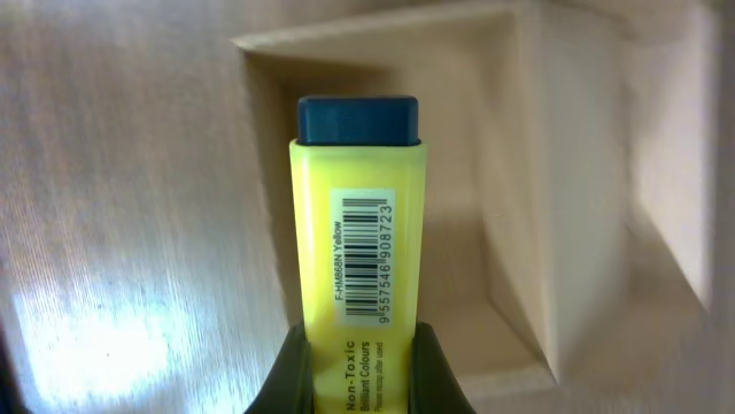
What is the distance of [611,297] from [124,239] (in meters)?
0.394

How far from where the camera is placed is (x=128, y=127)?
0.919 ft

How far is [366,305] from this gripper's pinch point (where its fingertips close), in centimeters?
2.5

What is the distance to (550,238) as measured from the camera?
0.963ft

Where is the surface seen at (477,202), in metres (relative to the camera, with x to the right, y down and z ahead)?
(0.088, -0.002, 0.289)

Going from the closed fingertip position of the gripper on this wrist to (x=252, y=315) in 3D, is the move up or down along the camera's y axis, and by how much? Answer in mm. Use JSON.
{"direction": "down", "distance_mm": 54}

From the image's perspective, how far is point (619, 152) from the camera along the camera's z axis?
0.932 ft

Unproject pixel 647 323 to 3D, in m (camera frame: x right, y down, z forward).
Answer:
(0.233, 0.097, 0.304)

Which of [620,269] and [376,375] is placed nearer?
[376,375]

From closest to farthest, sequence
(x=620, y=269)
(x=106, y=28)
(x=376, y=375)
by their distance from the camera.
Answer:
(x=376, y=375), (x=106, y=28), (x=620, y=269)

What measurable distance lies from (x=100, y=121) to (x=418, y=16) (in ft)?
0.821

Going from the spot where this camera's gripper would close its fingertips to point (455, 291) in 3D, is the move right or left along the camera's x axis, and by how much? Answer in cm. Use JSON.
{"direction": "right", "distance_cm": 7.4}

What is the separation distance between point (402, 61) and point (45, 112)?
0.271 meters

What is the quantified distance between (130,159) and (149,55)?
79 mm

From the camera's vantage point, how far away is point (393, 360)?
0.072 meters

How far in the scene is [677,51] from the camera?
10.78 inches

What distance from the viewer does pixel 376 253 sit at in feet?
0.235

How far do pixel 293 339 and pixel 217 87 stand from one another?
0.247 m

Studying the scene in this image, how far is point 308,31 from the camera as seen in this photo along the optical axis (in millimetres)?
270

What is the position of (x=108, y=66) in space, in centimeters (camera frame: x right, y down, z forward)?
(-19.0, -10.3, 27.4)

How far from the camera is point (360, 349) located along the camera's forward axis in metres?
0.077

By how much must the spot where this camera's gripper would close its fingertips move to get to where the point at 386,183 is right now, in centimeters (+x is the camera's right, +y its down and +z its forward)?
(0.4, -3.9, -2.8)

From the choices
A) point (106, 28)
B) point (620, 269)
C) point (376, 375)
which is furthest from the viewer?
point (620, 269)

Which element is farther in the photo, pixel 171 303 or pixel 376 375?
pixel 171 303

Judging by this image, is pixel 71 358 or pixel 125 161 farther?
pixel 71 358

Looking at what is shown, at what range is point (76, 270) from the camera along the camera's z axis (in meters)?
0.296

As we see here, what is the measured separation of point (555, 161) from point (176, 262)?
1.007 feet
